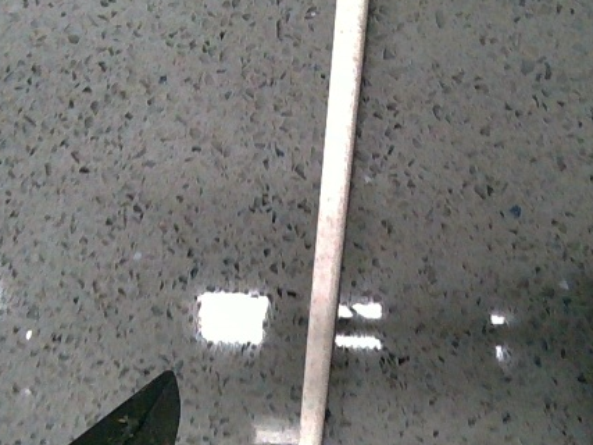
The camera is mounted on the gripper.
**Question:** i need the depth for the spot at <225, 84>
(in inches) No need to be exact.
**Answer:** Its depth is about 6 inches.

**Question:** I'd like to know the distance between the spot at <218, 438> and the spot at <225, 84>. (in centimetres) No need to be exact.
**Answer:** Just about 9 centimetres.

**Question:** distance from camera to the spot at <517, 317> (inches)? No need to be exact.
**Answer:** The depth is 5 inches.

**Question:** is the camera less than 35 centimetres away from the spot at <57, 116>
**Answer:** yes

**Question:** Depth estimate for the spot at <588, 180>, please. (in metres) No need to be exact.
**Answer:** 0.13 metres, roughly.

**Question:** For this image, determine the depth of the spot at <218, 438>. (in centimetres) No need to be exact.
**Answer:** Roughly 15 centimetres.

